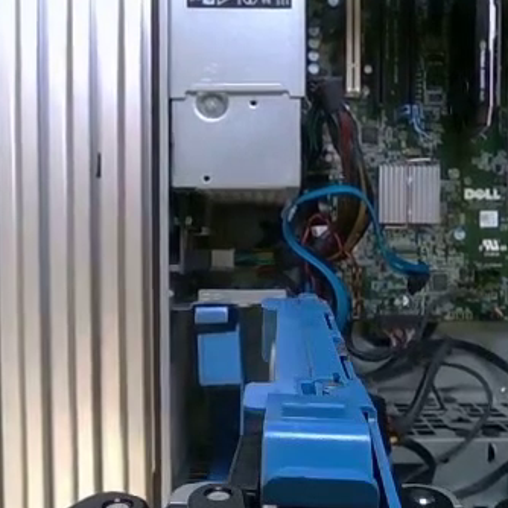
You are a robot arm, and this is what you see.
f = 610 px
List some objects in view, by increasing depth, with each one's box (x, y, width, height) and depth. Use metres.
- black cable: [397, 438, 41, 47]; 0.362 m
- blue cable: [281, 184, 148, 146]; 0.433 m
- black cable: [344, 319, 62, 45]; 0.438 m

